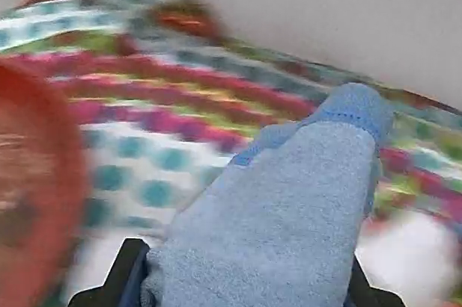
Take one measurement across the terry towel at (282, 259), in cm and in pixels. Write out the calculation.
Physical size ≈ 4.3 cm
Edges: (168, 228), (349, 277)
Apparent size = √((349 − 168)² + (277 − 228)²) = 188 px
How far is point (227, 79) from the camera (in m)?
0.41
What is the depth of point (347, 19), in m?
0.40
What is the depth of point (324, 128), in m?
0.13
